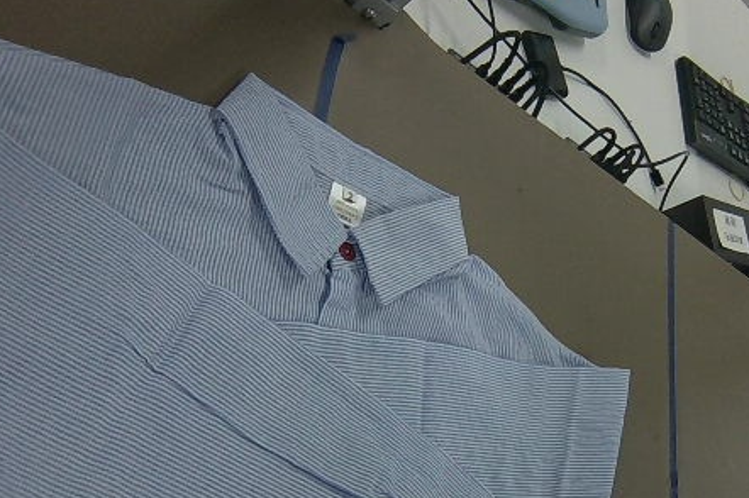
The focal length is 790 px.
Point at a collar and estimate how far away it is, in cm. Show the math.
Location: (410, 237)
Edge pixels: (237, 149), (440, 272)
Size in the image = sqrt((440 - 237)^2 + (272 - 149)^2) = 237 px
True size: about 15.3 cm
Depth = focal length * true size / size in the image = 790 * 15.3 / 237 = 51.0 cm
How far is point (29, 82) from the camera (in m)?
0.378
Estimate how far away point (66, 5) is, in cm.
40.2
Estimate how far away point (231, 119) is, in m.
0.445
